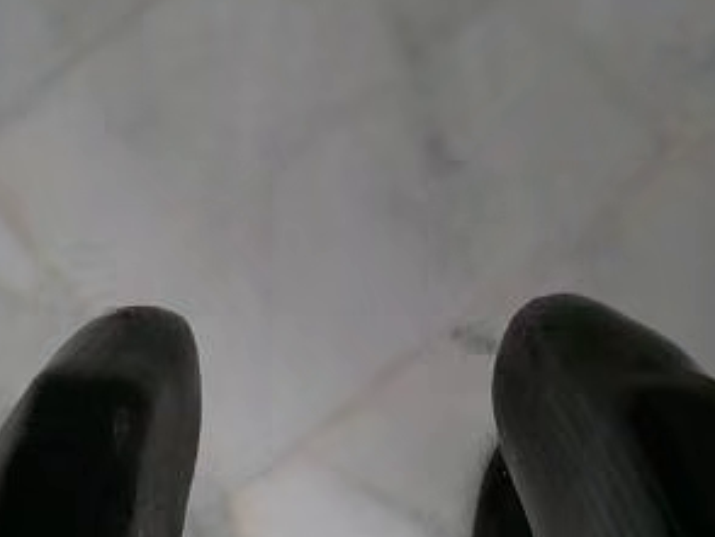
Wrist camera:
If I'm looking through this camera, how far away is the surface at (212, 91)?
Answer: 28.6 in.
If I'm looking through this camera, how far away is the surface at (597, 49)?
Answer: 27.6 in.
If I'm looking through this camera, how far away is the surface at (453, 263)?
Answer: 27.4 in.
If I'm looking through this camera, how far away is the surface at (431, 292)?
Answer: 27.4 in.
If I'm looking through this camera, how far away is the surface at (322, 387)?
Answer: 27.5 in.
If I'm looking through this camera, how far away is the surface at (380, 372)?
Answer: 27.4 in.
